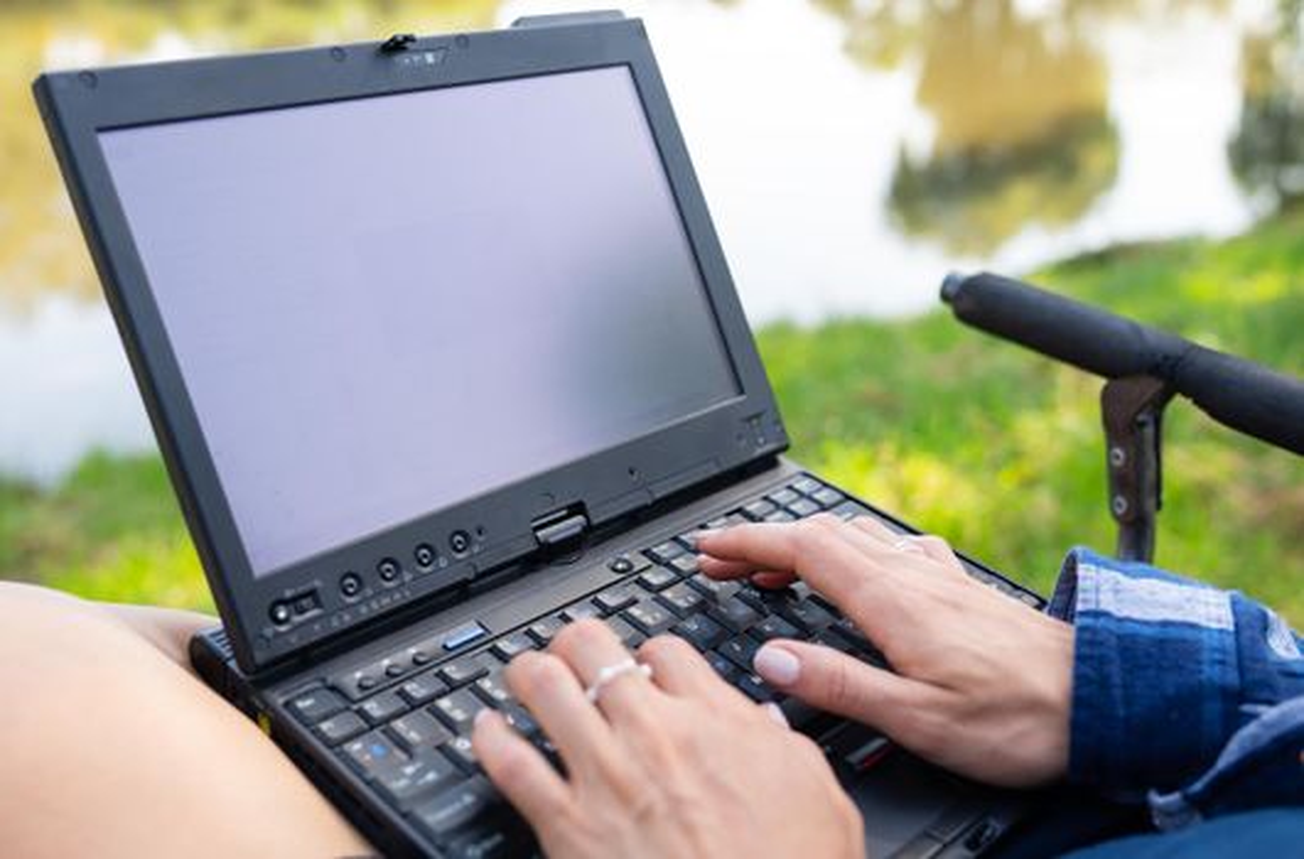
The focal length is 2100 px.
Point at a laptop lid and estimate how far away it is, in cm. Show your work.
Pixel: (411, 308)
Edges: (94, 256), (757, 366)
Size in pixels = sqrt((757 - 94)^2 + (366 - 256)^2) = 672 px
True size ≈ 26.2 cm
Depth = focal length * true size / size in pixels = 2100 * 26.2 / 672 = 81.9 cm
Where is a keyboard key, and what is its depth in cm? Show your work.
Pixel: (455, 808)
Edges: (421, 823), (492, 789)
Size in pixels = sqrt((492 - 421)^2 + (823 - 789)^2) = 79 px
True size ≈ 2.6 cm
Depth = focal length * true size / size in pixels = 2100 * 2.6 / 79 = 69.1 cm
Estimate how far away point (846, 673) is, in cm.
74.5
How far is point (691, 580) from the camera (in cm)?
83.5
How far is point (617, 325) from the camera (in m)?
0.884
